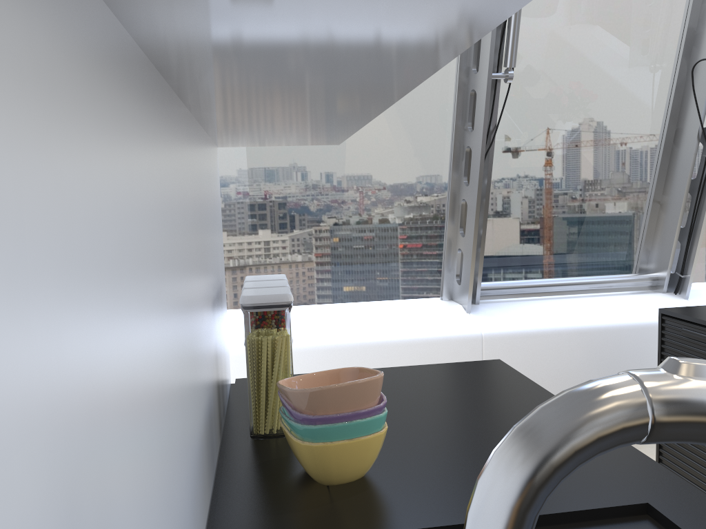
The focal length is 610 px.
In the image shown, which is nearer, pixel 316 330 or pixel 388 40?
pixel 388 40

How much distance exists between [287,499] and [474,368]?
0.89 metres

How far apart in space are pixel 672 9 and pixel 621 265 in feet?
4.89

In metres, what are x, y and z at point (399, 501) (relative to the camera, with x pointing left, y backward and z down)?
(-0.08, -1.02, 0.40)

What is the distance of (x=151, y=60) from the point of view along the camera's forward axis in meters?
0.67

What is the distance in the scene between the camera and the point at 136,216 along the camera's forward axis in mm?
553

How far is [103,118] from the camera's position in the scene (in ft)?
1.49

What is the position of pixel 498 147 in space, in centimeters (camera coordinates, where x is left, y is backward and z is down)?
(-82, -344, -66)

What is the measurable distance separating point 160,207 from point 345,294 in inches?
117

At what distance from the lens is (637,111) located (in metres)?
3.49

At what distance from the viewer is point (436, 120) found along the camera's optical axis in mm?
3331

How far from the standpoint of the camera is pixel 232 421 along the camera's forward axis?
1425 millimetres

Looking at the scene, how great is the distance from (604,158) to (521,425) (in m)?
3.63

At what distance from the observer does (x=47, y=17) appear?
0.34 meters

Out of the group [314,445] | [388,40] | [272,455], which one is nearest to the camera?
[388,40]

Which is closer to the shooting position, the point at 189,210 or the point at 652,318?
the point at 189,210

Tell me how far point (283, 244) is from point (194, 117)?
237 cm

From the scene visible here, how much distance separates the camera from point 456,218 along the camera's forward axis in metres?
3.54

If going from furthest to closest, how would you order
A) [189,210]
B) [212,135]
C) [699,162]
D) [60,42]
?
[699,162], [212,135], [189,210], [60,42]

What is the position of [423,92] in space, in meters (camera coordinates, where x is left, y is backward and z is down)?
(-0.38, -3.26, -0.92)

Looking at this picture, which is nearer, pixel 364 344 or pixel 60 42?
pixel 60 42

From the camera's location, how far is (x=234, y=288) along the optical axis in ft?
11.6

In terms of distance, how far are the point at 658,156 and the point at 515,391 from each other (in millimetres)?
2642
